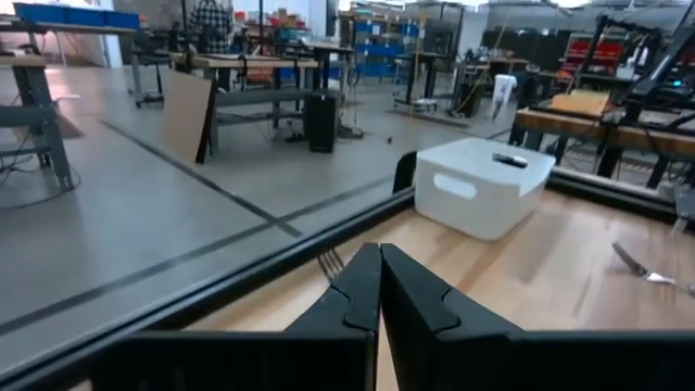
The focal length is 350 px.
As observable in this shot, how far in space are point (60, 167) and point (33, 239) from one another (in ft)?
2.753

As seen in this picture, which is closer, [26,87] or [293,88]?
[26,87]

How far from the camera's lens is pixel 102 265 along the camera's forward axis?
1.721 meters

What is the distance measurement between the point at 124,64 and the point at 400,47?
456.0 cm

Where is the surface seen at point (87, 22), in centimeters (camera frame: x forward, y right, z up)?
(342.9, -258.2, 173.5)

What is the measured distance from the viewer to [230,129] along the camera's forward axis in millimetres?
4084

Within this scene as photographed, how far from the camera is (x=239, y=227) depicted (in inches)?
83.82

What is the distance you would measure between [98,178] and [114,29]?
1828mm

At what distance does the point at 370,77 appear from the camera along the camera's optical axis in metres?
6.308

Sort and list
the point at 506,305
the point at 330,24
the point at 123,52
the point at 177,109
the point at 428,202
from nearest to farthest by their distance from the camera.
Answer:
the point at 506,305
the point at 428,202
the point at 177,109
the point at 330,24
the point at 123,52

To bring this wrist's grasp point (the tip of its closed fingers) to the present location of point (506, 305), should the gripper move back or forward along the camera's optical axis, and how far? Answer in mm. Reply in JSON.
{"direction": "forward", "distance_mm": 220}

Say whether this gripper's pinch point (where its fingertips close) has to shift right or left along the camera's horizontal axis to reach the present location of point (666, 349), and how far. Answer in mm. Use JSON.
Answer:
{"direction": "right", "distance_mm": 22}

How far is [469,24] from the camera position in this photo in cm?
548.3

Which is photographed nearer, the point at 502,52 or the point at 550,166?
the point at 550,166

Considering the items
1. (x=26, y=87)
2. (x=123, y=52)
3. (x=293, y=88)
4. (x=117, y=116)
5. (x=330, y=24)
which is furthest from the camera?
(x=123, y=52)

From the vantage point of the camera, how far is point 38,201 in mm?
2249

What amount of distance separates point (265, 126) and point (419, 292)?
174.93 inches

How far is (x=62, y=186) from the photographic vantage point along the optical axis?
2469 millimetres

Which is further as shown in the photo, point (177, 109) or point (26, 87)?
point (177, 109)

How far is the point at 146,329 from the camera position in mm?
253

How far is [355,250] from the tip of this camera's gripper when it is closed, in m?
0.289

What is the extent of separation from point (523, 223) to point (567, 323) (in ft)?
0.671

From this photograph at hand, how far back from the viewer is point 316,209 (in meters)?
2.442

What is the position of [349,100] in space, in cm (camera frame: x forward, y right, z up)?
(568.1, -0.8, 158.1)

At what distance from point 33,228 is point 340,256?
7.811 ft

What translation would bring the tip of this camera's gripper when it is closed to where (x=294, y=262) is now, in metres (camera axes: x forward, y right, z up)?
(0.240, -0.064, -0.044)

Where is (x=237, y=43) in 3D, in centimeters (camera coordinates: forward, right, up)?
(350.6, -112.5, 154.7)
